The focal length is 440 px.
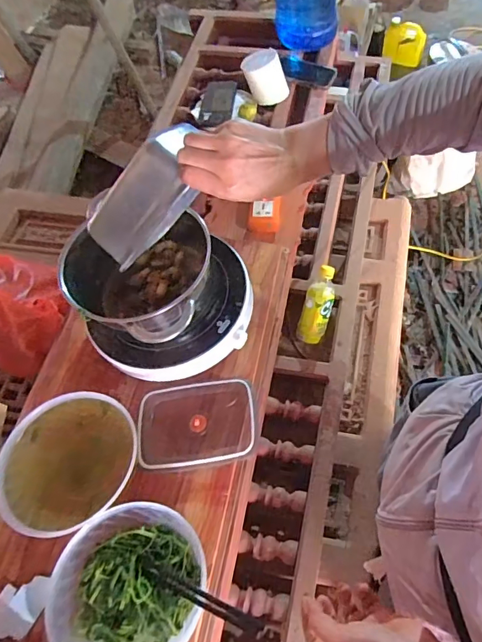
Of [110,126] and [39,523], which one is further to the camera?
[110,126]

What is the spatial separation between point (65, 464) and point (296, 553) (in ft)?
1.303

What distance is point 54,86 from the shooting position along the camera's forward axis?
2101 millimetres

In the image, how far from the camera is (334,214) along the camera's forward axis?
1.005 m

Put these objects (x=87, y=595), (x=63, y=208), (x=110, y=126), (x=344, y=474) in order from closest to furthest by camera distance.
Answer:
(x=87, y=595)
(x=344, y=474)
(x=63, y=208)
(x=110, y=126)

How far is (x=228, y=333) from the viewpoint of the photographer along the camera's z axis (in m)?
0.685

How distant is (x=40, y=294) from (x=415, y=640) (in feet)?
2.786

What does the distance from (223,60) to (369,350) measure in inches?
33.36

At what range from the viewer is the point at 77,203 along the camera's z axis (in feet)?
4.169

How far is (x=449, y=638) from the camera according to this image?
1.251 ft

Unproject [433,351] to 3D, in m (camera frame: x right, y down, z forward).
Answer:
(0.639, 0.097, 1.340)

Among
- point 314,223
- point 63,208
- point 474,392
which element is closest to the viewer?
point 474,392

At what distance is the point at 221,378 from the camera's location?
715 millimetres

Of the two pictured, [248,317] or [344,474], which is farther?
[344,474]

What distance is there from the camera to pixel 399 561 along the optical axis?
1.359 ft

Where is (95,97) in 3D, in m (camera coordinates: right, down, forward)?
(-0.660, -1.081, 2.212)

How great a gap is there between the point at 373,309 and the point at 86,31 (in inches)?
78.68

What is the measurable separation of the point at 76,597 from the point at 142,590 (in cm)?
8.9

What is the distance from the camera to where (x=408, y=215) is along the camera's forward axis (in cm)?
104.8

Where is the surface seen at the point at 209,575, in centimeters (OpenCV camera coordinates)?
(-3.1, 33.0, 60.0)

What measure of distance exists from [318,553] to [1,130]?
2025mm

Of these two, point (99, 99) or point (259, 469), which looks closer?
point (259, 469)

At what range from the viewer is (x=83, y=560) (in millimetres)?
610
